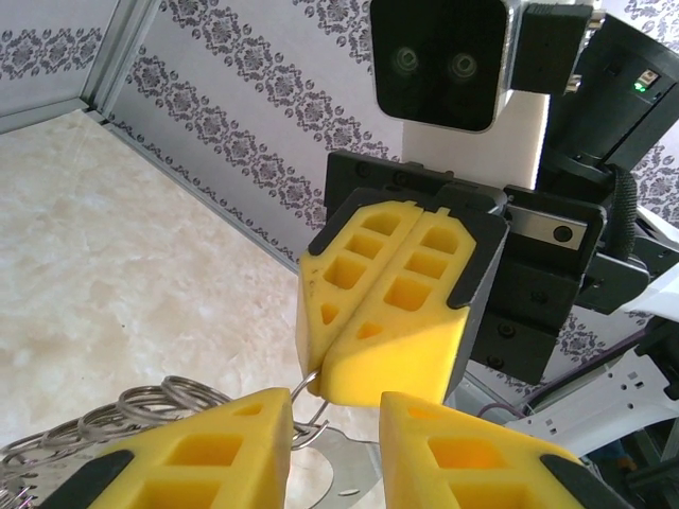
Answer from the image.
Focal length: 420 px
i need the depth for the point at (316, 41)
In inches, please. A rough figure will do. Depth: 24 inches.
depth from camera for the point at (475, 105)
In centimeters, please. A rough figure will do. It's about 13 centimeters away.
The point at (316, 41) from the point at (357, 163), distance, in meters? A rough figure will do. approx 0.53 meters
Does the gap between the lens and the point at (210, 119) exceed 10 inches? yep
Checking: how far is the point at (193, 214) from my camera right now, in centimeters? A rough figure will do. It's 64 centimeters away.
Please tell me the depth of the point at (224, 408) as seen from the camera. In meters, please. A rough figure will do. It's about 0.08 meters away.
